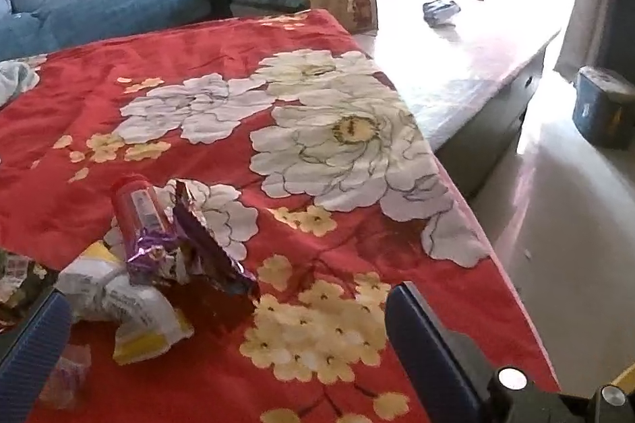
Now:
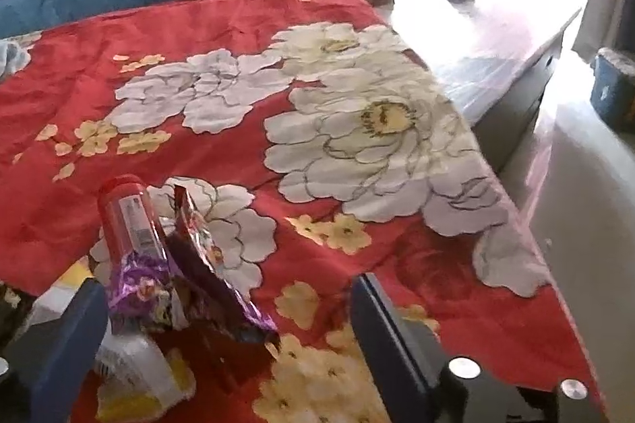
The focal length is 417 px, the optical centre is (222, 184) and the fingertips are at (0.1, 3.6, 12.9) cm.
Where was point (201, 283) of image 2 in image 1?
[200, 243]
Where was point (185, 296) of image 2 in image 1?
[187, 255]
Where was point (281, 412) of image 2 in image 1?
[262, 351]
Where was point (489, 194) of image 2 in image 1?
[437, 188]
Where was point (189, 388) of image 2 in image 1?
[189, 331]
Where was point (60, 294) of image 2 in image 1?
[85, 263]
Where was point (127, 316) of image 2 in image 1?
[141, 271]
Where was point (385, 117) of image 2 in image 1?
[353, 129]
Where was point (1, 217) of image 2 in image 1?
[24, 211]
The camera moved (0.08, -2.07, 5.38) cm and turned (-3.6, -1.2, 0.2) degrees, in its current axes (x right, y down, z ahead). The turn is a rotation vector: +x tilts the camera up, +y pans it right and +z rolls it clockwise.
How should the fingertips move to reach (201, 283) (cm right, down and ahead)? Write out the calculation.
Same point in image 1: (200, 243)
Lens distortion: small
With the camera's turn undone = (200, 243) rotated by (3.6, 1.2, -0.2) degrees = (209, 216)
Shift in y = 216 − 283 = -67 px
Pixels from centre = 216 − 184 = 32 px
Depth = (focal length × move down − pixels from centre × move ahead) ÷ shift = (417 × (-2.07) − 32 × 5.38) ÷ (-67) = (-863.19 − 172.16) ÷ (-67) = -1035.35 ÷ (-67) = 15.5 cm
Right of the camera = (x − centre x) × depth ÷ focal length = (201 − 222) × 15.5 ÷ 417 = -0.8 cm
Down from the camera = (y − centre y) × depth ÷ focal length = (283 − 184) × 15.5 ÷ 417 = 3.7 cm
Offset = (right, down, depth) − fingertips = (-0.8, 3.7, 15.5) − (0.1, 3.6, 12.9) = (-0.9, 0.1, 2.6) cm
Between the fingers? no
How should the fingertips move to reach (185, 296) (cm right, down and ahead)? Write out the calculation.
Same point in image 1: (187, 255)
Lens distortion: small
With the camera's turn undone = (187, 255) rotated by (3.6, 1.2, -0.2) degrees = (196, 228)
Shift in y = 228 − 296 = -68 px
Pixels from centre = 228 − 184 = 44 px
Depth = (focal length × move down − pixels from centre × move ahead) ÷ shift = (417 × (-2.07) − 44 × 5.38) ÷ (-68) = (-863.19 − 236.72) ÷ (-68) = -1099.91 ÷ (-68) = 16.2 cm
Right of the camera ≈ -1.5 cm
Down from the camera ≈ 4.5 cm
Offset = (right, down, depth) − fingertips = (-1.5, 4.5, 16.2) − (0.1, 3.6, 12.9) = (-1.6, 0.9, 3.3) cm
Between the fingers? no
